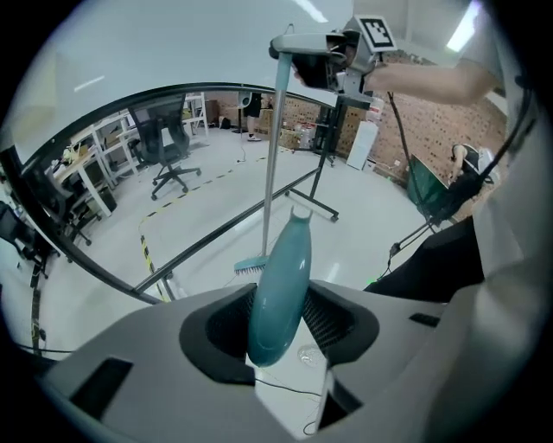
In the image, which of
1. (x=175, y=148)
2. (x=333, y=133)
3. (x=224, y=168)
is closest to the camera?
(x=175, y=148)

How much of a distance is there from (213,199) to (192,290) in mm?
808

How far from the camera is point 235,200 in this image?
3.818 ft

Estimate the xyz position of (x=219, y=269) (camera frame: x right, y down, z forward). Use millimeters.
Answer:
(-360, 313, 725)

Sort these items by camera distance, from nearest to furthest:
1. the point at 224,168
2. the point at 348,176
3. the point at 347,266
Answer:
the point at 347,266
the point at 224,168
the point at 348,176

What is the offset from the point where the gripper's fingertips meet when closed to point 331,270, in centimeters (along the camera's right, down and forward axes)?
(33.7, 28.3, 66.4)

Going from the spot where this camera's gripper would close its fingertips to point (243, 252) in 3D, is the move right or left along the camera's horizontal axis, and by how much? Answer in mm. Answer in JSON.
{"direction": "left", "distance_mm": 235}

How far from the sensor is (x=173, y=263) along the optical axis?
341 mm

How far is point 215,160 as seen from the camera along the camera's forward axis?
1.775 meters

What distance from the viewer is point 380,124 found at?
1.653 metres

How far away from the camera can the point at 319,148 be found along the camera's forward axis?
234.9cm

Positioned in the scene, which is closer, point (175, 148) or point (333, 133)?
point (175, 148)

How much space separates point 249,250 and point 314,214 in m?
0.647

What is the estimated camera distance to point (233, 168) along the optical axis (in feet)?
5.329

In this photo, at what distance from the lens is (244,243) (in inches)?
34.10

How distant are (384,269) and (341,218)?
22.17 inches

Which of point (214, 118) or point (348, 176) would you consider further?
point (214, 118)

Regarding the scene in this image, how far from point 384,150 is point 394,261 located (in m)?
2.188

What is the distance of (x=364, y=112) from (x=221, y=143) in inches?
113.72

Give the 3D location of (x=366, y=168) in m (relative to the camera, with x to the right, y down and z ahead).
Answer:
(1.625, -0.920, 2.026)

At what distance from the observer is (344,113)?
1.888 metres

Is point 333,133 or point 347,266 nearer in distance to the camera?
point 347,266

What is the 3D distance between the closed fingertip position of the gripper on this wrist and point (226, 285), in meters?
0.718

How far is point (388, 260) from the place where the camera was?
0.838 m

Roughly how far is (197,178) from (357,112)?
9.462 feet

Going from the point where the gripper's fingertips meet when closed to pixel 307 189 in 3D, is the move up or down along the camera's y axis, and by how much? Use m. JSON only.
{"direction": "up", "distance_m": 0.370}

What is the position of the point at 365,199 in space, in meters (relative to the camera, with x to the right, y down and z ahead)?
(1.063, -0.233, 1.410)
